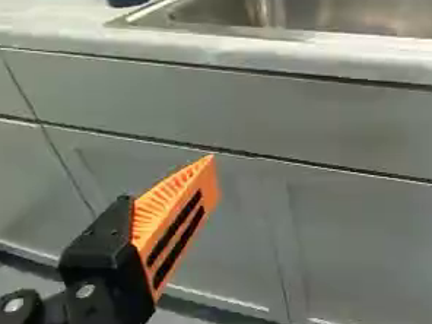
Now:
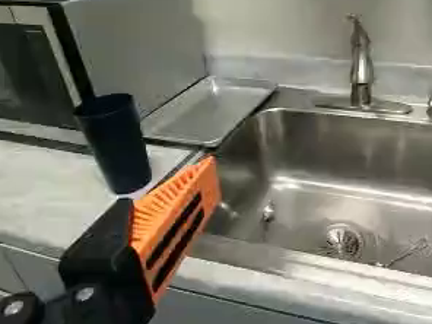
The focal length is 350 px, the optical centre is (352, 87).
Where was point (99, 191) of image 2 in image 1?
[98, 6]
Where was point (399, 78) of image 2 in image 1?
out of view
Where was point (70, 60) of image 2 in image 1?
out of view
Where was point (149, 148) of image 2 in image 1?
out of view
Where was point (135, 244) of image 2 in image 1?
on the gripper
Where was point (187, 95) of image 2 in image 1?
out of view
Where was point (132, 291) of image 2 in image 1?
on the gripper
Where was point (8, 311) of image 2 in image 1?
on the gripper
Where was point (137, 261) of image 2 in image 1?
on the gripper
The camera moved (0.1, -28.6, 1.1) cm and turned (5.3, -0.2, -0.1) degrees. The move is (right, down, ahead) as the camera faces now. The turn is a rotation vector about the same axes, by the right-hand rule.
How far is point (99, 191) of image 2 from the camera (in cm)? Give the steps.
Same point in image 1: (98, 6)
Lens distortion: small
Without the rotation = (98, 6) rotated by (-5.3, 0.2, 0.1) degrees = (104, 39)
Shift in y = 39 − 191 = -152 px
Pixels from centre = 39 − 87 = -48 px
Depth = (focal length × move down − pixels from centre × move ahead) ÷ shift = (350 × (-28.6) − (-48) × 1.1) ÷ (-152) = (-10010 − (-52.8)) ÷ (-152) = -9957.2 ÷ (-152) = 65.5 cm
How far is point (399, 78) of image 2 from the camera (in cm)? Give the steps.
Same point in image 1: out of view, so can't triangulate
Depth by eye ≈ 95.8 cm
